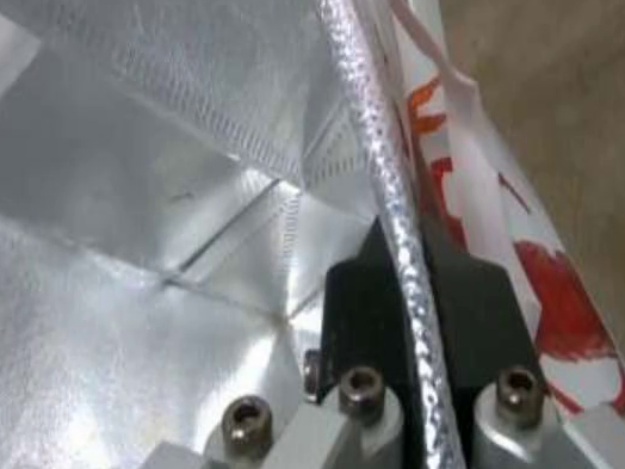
Out of the spot at (54, 308) and the spot at (582, 111), the one further from the camera is the spot at (582, 111).
Measured from the camera, the spot at (260, 65) is 0.23 meters away.
From the viewpoint of this photo, the spot at (252, 239) is 0.27 meters away.
Measured from the camera, the spot at (49, 165) is 0.26 meters away.
The estimated depth of the spot at (610, 239) from the camera is 0.86 meters.
The distance between the lens and the spot at (59, 30) is 0.22 meters.
distance from the spot at (582, 111) to the spot at (59, 30) is roughly 1.00 meters
